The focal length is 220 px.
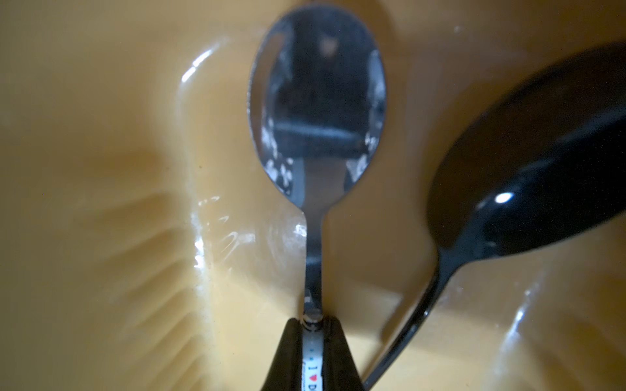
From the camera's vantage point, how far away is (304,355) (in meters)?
0.087

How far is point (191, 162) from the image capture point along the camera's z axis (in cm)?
7.7

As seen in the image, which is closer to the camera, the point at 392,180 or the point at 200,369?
the point at 392,180

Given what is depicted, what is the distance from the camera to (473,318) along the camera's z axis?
0.264ft

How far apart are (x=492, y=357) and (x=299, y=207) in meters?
0.092

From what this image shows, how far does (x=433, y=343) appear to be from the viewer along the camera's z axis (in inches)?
3.48

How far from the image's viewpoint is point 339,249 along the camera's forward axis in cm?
8.2

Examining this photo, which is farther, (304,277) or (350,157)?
(304,277)

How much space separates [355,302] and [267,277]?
1.52 inches

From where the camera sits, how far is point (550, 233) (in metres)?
0.060

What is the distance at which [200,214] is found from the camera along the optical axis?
90mm

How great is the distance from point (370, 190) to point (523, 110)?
0.040 meters

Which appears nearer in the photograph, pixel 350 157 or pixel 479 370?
pixel 350 157

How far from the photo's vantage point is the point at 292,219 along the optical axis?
0.081 meters

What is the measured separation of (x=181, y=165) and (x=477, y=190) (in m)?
0.094

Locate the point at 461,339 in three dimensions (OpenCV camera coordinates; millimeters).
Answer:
(59, 50, 85)

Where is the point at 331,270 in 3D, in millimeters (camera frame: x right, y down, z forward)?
(8, 26, 86)

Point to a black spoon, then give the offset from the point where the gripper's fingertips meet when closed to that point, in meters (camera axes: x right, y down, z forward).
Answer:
(528, 170), offset (0.052, -0.058, -0.042)
